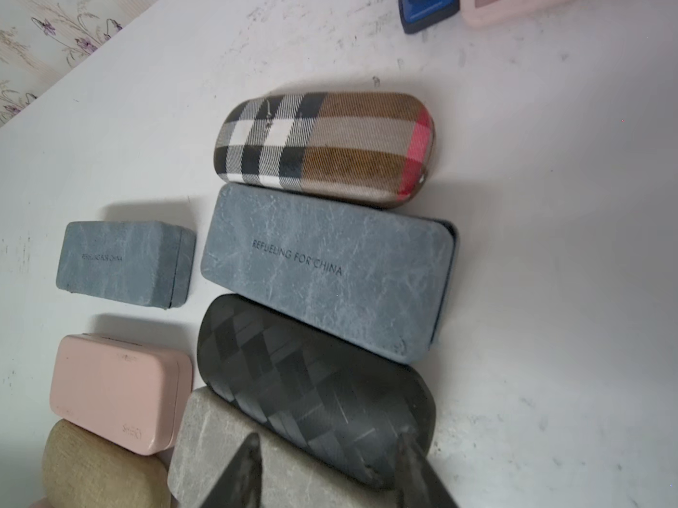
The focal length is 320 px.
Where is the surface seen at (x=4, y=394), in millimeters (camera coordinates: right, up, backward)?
(-427, -167, -378)

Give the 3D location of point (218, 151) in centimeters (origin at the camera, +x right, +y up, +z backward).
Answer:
(-8.8, 6.8, -23.0)

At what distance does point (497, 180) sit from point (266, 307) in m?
0.15

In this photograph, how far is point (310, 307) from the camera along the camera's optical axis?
179 mm

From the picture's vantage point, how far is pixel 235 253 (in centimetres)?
20.9

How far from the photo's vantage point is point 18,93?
522 millimetres

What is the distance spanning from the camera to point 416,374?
159 millimetres

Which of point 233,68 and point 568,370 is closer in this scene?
point 568,370

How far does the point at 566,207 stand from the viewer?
16.8 cm

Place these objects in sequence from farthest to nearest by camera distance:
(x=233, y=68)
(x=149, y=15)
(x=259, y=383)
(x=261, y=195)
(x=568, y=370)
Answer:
(x=149, y=15) > (x=233, y=68) > (x=261, y=195) > (x=259, y=383) > (x=568, y=370)

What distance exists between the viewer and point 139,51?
1.207 ft

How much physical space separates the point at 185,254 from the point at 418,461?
0.24 m

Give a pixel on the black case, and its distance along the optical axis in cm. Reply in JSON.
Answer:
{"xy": [307, 378], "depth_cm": 16.6}

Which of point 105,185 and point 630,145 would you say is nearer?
point 630,145

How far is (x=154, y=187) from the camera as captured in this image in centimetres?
31.1

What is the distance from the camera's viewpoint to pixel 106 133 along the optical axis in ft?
1.22

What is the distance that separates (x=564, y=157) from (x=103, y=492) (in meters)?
0.36

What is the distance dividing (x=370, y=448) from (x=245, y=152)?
0.18 meters
